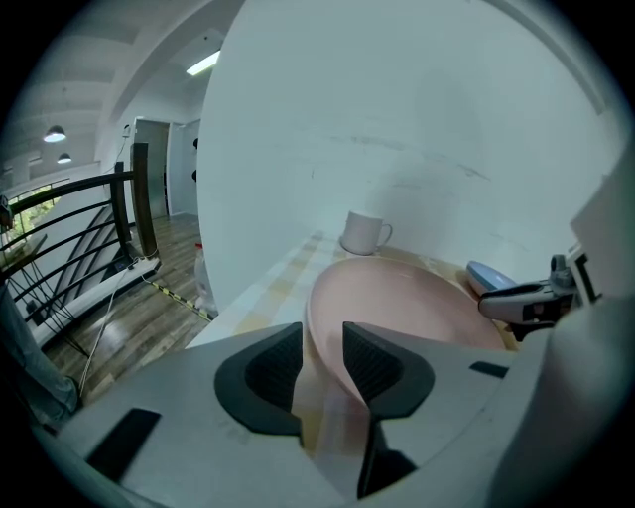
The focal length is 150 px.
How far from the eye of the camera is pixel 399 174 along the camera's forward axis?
35.1cm

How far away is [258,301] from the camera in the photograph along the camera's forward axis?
17.1 centimetres

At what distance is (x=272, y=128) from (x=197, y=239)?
2.412 m

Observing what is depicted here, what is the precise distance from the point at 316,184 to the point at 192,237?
2610 mm

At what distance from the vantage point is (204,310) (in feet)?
3.208

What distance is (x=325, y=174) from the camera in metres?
0.398

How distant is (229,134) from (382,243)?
2.139ft

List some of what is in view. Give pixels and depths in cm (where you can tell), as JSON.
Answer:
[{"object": "mug", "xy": [364, 233], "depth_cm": 32.0}, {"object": "wooden floor", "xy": [149, 298]}, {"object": "wall", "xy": [398, 120]}, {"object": "railing", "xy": [91, 232]}]

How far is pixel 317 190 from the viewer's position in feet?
1.379

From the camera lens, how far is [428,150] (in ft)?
1.001

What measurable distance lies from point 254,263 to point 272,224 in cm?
19.3

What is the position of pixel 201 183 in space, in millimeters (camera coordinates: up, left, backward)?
(294, 506, -505)

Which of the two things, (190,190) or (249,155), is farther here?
(190,190)

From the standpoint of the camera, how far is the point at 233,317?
0.142 m

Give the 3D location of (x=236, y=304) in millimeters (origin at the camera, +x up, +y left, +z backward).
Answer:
(-62, 100, -159)

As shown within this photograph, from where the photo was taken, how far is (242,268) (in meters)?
0.605

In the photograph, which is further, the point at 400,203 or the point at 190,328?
the point at 190,328

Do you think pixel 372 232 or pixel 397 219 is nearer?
pixel 372 232
